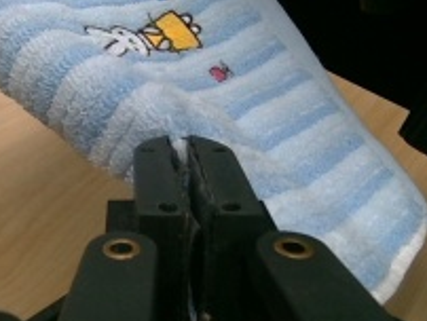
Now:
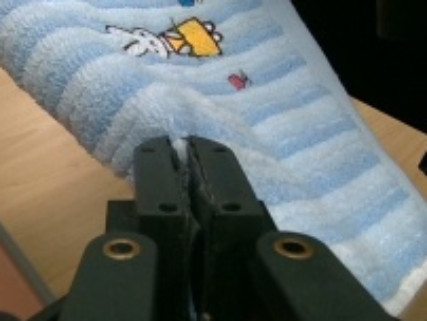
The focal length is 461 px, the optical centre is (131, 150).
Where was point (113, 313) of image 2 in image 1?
on the gripper
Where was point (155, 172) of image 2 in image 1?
on the gripper
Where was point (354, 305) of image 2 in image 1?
on the gripper
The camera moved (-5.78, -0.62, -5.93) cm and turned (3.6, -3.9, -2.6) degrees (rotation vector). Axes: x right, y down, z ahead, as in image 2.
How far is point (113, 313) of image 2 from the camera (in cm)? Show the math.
In image 1: it moves with the camera, so can't triangulate
Estimated depth ≈ 5.7 cm
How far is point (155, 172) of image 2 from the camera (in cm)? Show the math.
In image 1: it moves with the camera, so can't triangulate
Estimated depth ≈ 9.4 cm
